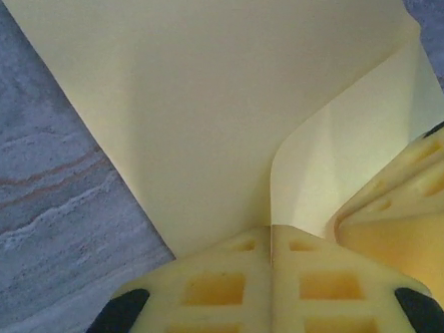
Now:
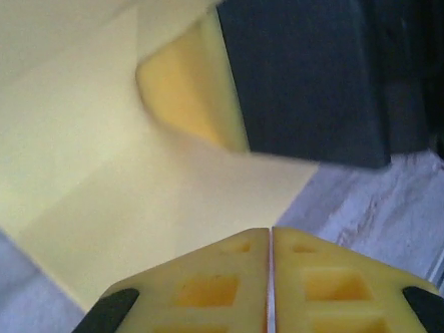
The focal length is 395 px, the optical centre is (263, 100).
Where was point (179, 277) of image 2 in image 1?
on the gripper
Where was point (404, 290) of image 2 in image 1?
on the gripper
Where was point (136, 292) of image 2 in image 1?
on the gripper
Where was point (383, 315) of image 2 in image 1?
on the gripper
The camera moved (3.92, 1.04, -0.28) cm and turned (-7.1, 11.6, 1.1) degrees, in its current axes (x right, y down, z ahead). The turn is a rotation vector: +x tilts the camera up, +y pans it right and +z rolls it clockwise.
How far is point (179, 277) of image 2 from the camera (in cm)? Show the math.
Same point in image 1: it moves with the camera, so can't triangulate
Depth ~ 6.9 cm
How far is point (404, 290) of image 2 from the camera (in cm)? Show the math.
Same point in image 1: it moves with the camera, so can't triangulate
Depth ~ 6.2 cm
